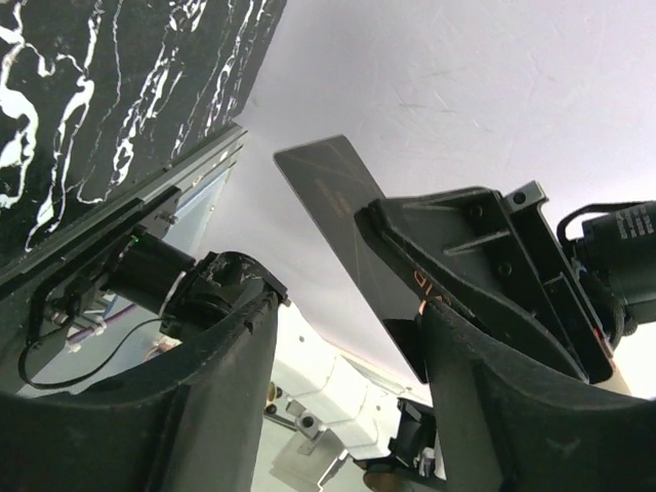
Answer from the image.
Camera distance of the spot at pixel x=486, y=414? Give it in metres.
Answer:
about 0.071m
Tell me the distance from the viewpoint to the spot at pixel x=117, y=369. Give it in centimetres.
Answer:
about 67.0cm
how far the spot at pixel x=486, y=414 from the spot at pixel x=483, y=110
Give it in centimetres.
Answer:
about 54.1cm
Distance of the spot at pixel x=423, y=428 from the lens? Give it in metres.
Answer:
about 0.487m
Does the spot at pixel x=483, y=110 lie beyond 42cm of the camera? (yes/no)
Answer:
yes
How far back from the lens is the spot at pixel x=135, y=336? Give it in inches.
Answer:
about 26.7in
